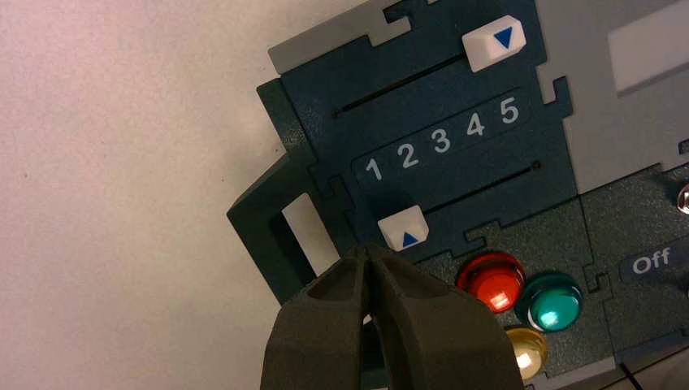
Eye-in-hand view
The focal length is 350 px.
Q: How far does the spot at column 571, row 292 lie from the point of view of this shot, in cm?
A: 16.4
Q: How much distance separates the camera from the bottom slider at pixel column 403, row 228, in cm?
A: 14.5
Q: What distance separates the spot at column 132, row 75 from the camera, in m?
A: 0.214
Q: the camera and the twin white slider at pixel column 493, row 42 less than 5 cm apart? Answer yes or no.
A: no
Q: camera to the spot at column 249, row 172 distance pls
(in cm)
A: 23.6
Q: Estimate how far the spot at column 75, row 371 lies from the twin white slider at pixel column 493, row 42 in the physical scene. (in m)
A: 0.375
